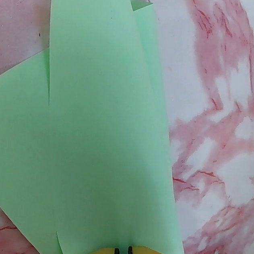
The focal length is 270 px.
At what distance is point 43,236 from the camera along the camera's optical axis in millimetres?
76

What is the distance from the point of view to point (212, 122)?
0.388ft

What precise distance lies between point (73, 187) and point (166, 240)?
0.158 ft

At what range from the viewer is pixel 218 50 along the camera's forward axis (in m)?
0.117

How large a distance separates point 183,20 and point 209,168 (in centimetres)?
6.7

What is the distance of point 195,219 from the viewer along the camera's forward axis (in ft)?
0.392

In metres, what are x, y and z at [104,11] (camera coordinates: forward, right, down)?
(0.078, -0.007, -0.035)

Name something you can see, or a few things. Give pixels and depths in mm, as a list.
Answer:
- pale green paper plane [88, 140]: 80 mm

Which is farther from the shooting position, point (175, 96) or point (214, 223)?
point (214, 223)

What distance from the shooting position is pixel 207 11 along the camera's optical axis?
4.37 inches

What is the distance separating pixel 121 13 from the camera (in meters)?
0.081

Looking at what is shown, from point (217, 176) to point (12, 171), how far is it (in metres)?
0.094

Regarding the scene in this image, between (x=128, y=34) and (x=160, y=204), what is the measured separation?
0.062 meters

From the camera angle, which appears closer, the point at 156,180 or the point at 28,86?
the point at 28,86

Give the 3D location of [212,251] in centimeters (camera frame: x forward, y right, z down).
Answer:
(13.3, 4.7, 6.9)

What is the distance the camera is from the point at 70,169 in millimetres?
79

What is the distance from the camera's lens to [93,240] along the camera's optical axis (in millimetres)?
85
